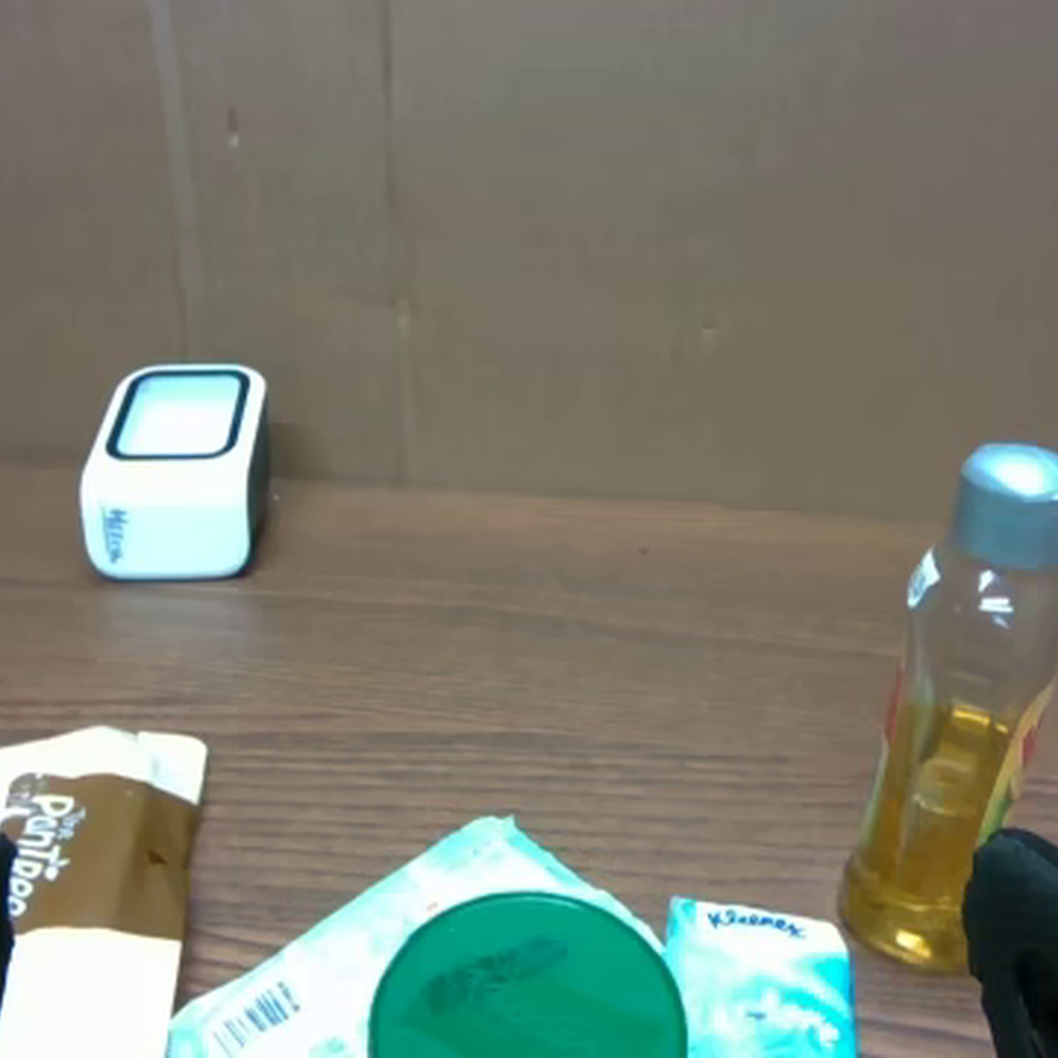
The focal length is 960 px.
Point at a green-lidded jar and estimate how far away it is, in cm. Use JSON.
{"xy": [524, 980], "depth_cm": 18.9}
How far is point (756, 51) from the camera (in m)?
0.513
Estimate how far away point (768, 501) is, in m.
0.619
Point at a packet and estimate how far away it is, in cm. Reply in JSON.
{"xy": [759, 959], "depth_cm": 27.1}
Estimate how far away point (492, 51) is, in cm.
53.5
